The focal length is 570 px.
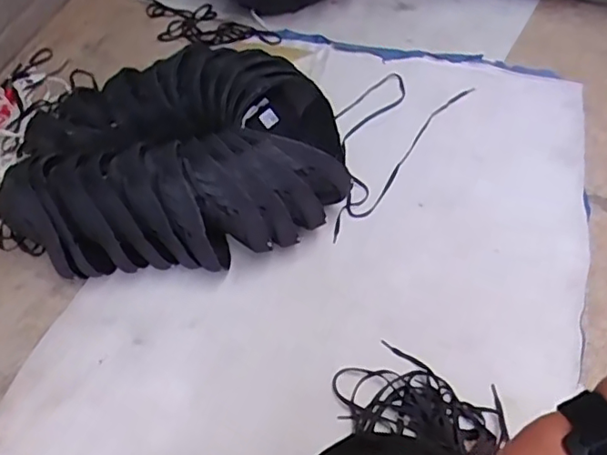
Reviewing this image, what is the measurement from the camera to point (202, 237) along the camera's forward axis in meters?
0.921

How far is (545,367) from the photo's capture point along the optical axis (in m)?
0.821

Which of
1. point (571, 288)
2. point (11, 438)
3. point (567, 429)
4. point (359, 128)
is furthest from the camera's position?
point (359, 128)

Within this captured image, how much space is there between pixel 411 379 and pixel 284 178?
0.373 meters

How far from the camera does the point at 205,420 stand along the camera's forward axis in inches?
32.42

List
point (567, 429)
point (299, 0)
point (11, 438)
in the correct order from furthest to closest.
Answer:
point (299, 0) → point (11, 438) → point (567, 429)

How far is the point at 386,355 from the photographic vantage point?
84.6cm

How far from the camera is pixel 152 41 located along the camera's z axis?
4.958ft

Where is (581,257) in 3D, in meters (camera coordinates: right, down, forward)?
(0.463, 0.049, 0.942)

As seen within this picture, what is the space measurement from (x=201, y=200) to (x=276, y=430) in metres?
0.380

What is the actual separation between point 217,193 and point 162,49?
0.698 metres

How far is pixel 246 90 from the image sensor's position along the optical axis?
1.015m

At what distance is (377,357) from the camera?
0.846 metres

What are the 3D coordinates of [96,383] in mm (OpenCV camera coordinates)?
(-307, 232, 857)

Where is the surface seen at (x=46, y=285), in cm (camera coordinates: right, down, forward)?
(-44.3, 10.0, 99.8)

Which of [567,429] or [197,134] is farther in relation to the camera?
[197,134]

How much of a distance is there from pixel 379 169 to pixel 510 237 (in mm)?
276

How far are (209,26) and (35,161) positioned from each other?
0.725 meters

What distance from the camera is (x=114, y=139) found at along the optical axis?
1073 mm

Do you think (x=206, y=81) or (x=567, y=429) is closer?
(x=567, y=429)

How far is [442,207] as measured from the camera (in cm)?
102.3

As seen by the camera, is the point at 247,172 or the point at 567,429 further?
the point at 247,172

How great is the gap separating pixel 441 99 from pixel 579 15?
2.009 ft
